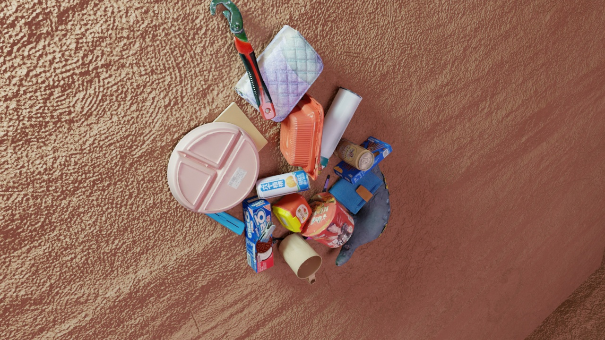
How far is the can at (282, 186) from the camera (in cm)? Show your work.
Edge pixels: (256, 190), (309, 179)
Actual size across the view ~ 13.7 cm
Apparent size = sqrt((309 - 256)**2 + (190 - 179)**2) = 54 px
Focal length ~ 430 px
Distance = focal length * actual size / apparent size = 430 * 13.7 / 54 = 109.1 cm
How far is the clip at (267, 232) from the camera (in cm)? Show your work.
Edge pixels: (272, 222), (261, 242)
Actual size across the view ~ 5.7 cm
Apparent size = sqrt((272 - 261)**2 + (242 - 222)**2) = 23 px
Distance = focal length * actual size / apparent size = 430 * 5.7 / 23 = 106.6 cm
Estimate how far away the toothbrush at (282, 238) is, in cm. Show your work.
Edge pixels: (272, 240), (307, 237)
Actual size across the view ~ 10.1 cm
Apparent size = sqrt((307 - 272)**2 + (240 - 237)**2) = 35 px
Distance = focal length * actual size / apparent size = 430 * 10.1 / 35 = 124.1 cm
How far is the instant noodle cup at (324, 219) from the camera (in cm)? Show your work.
Edge pixels: (308, 202), (353, 221)
Actual size across the view ~ 13.9 cm
Apparent size = sqrt((353 - 308)**2 + (221 - 202)**2) = 49 px
Distance = focal length * actual size / apparent size = 430 * 13.9 / 49 = 122.0 cm
